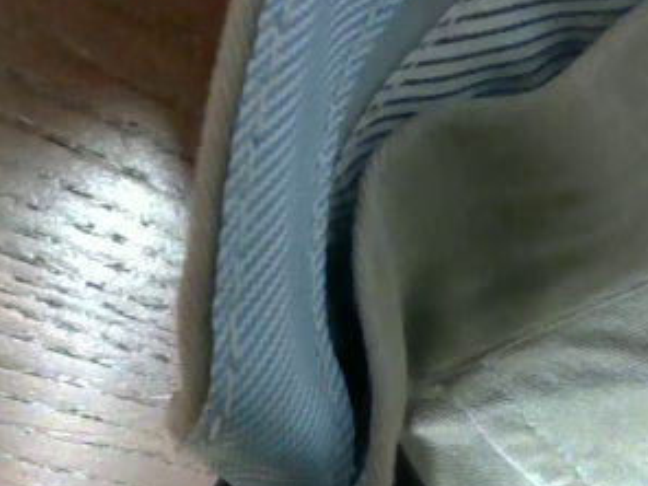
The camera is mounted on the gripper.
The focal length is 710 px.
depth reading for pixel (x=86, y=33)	6cm.
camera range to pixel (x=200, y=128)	6cm.
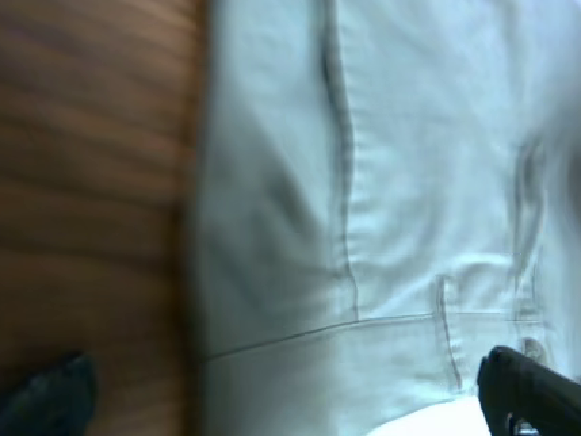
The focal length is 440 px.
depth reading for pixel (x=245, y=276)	13cm.
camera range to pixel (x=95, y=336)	10cm.
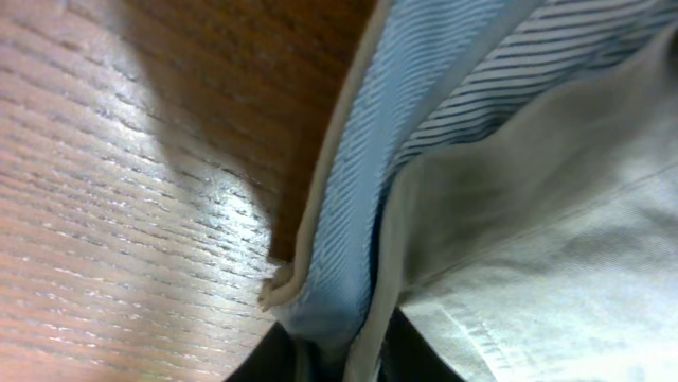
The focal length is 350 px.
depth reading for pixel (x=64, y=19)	5cm.
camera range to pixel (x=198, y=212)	7cm.
